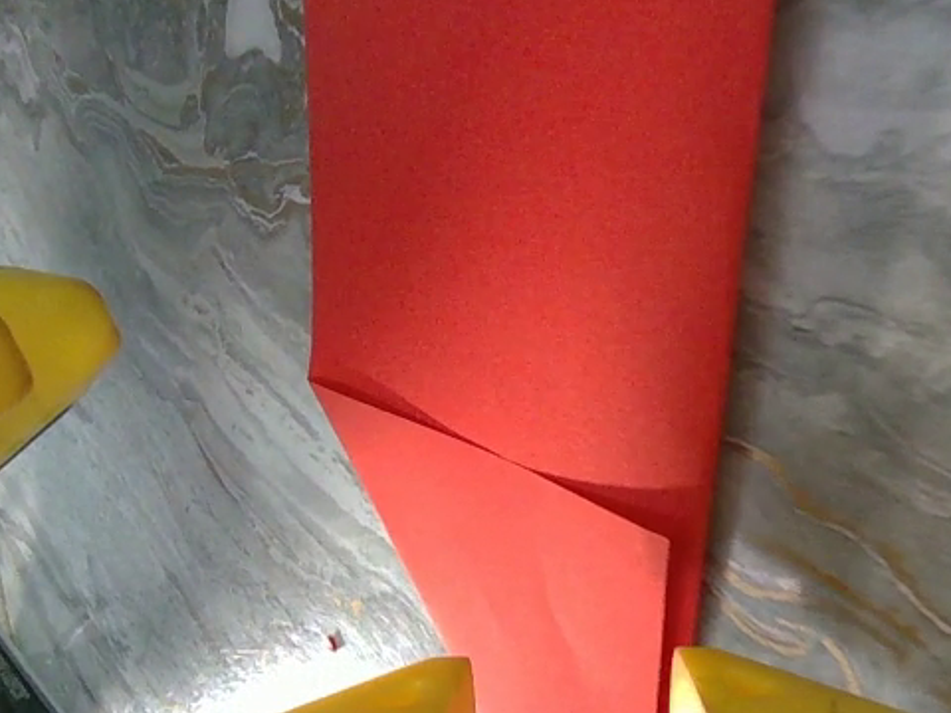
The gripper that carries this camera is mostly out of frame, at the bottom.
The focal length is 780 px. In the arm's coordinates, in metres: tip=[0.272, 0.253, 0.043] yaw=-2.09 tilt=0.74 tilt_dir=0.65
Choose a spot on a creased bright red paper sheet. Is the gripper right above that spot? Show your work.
Creased bright red paper sheet: at (533, 94)
Spot straight below the gripper: (690, 611)
Offset right in the image ≈ -0.026 m
Offset up in the image ≈ 0.076 m
Image right, in the arm's axes = (cos(yaw), sin(yaw)) = (cos(-2.09), sin(-2.09)) = (-0.496, -0.868)
Image up, in the arm's axes = (-sin(yaw), cos(yaw)) = (0.868, -0.496)
Move = offset right · image right + offset up · image up = -0.026 · (-0.496, -0.868) + 0.076 · (0.868, -0.496) = (0.079, -0.015) m
Target = tip + move = (0.272, 0.253) + (0.079, -0.015) = (0.351, 0.238) m
Length of the move = √(0.079² + (-0.015)²) = 0.080 m
Lined up (within 0.02 m)? 0.080 ≥ 0.02, so no
